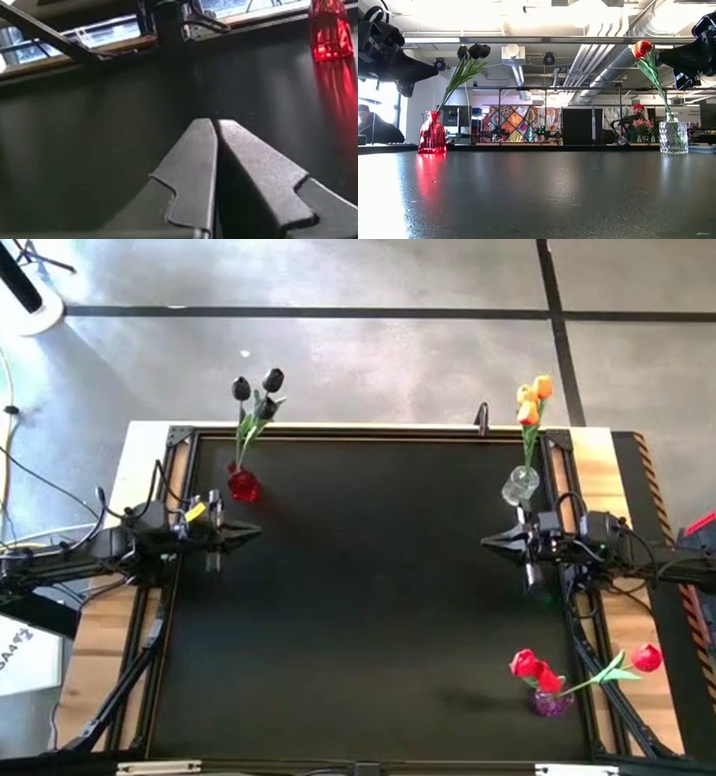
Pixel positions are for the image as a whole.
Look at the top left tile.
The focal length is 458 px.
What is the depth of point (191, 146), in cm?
8.7
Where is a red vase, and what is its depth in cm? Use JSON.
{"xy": [329, 31], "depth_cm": 61.4}
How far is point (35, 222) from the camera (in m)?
0.41
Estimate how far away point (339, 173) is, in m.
0.39
